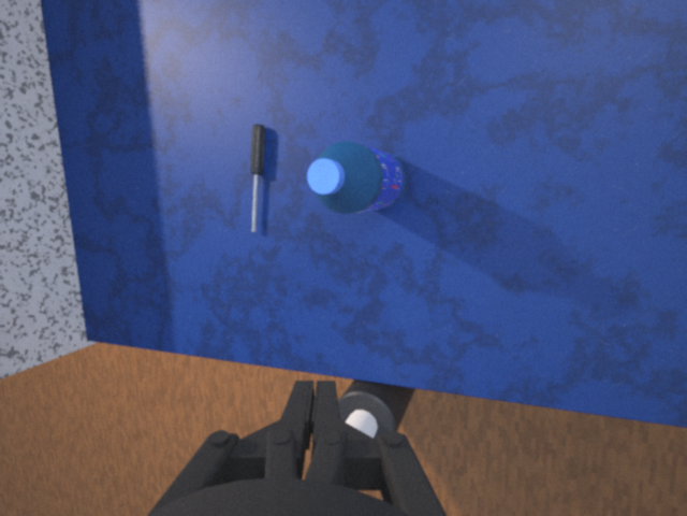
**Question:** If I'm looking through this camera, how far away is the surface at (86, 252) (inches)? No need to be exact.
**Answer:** Roughly 28 inches

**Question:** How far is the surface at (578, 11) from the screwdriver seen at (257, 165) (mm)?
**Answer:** Roughly 398 millimeters

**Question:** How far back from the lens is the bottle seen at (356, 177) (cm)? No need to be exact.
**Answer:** Roughly 36 centimeters

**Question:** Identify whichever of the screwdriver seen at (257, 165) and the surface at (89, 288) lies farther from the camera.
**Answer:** The surface at (89, 288)

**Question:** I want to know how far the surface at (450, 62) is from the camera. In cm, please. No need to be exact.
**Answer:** Roughly 45 centimeters

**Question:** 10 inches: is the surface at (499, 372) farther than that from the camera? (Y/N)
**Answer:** Y

